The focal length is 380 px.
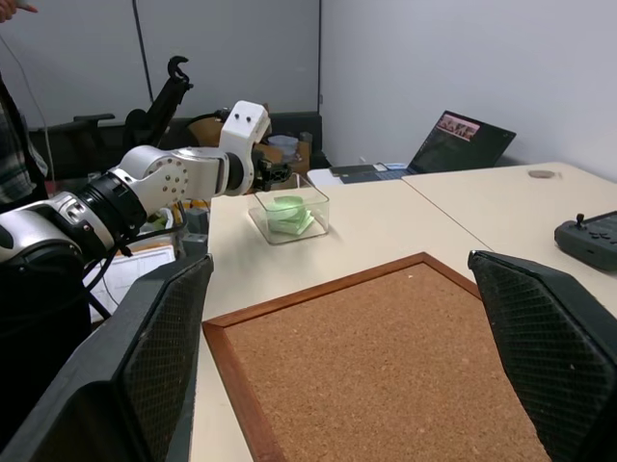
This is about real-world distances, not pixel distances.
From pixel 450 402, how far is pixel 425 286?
156 millimetres

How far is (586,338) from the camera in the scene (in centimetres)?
6.2

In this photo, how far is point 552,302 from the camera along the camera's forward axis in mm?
70

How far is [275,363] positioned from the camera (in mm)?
328

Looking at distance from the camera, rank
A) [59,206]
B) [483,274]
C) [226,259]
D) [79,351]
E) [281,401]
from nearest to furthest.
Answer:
[79,351] < [483,274] < [281,401] < [59,206] < [226,259]

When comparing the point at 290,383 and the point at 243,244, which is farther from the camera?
the point at 243,244

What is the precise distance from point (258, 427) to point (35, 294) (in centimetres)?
20.7

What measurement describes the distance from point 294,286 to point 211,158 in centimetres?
17.8

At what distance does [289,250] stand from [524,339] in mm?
457

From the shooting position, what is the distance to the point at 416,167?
1202 mm

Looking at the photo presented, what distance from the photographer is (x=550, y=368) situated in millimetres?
69

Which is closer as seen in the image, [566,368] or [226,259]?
[566,368]

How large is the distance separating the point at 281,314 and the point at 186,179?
0.587ft

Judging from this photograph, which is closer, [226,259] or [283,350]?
[283,350]

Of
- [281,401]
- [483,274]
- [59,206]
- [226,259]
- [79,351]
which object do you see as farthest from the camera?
[226,259]

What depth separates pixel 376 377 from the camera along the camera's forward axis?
12.25 inches

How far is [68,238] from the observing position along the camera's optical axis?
32.9 cm

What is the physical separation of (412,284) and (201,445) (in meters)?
0.269

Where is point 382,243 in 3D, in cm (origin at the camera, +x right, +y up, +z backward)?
(11.2, -1.8, -54.2)

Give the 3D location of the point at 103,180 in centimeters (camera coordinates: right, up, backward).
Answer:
(-19.4, 4.9, -36.7)

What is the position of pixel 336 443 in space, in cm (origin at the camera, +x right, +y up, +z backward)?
(2.3, -14.7, -26.1)

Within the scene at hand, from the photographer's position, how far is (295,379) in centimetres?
31.1

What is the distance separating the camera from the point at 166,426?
6.9cm
